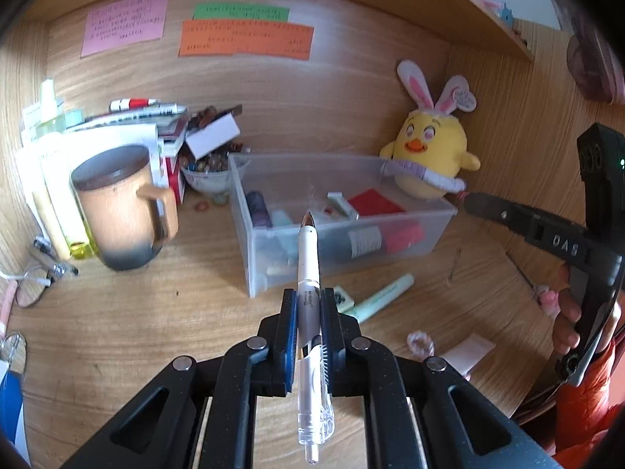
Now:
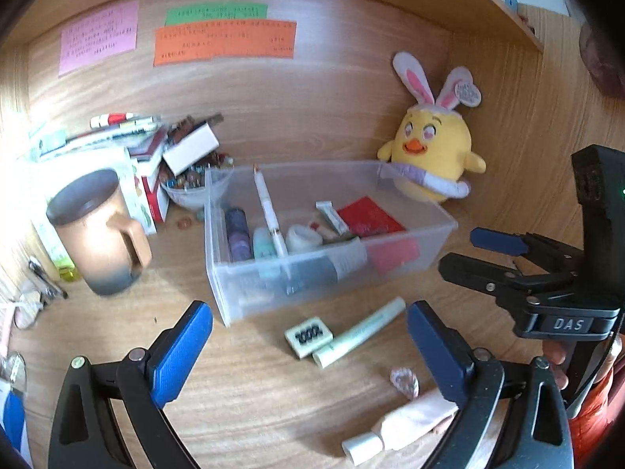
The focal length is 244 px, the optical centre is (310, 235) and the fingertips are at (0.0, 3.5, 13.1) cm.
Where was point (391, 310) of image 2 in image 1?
[402, 283]
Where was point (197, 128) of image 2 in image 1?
[221, 116]
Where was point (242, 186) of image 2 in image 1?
[261, 172]
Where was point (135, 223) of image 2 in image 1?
[168, 192]
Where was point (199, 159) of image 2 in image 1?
[219, 147]
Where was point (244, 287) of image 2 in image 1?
[271, 258]
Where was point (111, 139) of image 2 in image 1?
[138, 118]
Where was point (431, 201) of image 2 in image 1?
[431, 196]
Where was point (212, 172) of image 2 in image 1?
[235, 157]
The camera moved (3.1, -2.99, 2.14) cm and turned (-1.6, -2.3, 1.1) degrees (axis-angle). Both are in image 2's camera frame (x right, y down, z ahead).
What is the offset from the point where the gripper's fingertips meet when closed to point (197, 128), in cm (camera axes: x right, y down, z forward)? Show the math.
In image 1: (221, 116)
Lens distortion: too large to triangulate
Depth by eye ≈ 26.5 cm
Right of the camera ≈ -14.4 cm
Down from the camera ≈ -13.5 cm
From the fingertips = (right, down, depth) − fingertips = (-14.4, -13.5, 26.5) − (0.0, 3.5, 13.1) = (-14.4, -17.0, 13.4) cm
Between the fingers? no
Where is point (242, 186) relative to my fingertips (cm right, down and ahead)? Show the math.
In image 1: (261, 172)
Lens distortion: small
Without the rotation = (261, 172) rotated by (1.6, 2.3, -1.1) degrees = (270, 166)
Shift in x = 270 − 242 = 28 px
Pixels from centre = 270 − 310 = -40 px
Depth = (focal length × move right − pixels from centre × move ahead) / shift = (244 × 3.1 − (-40) × 2.14) / 28 = (756.4 − (-85.6)) / 28 = 842 / 28 = 30.1 cm
Right of the camera ≈ -8.7 cm
Down from the camera ≈ -6.3 cm
From the fingertips = (right, down, depth) − fingertips = (-8.7, -6.3, 30.1) − (0.0, 3.5, 13.1) = (-8.7, -9.8, 17.0) cm
Between the fingers? no
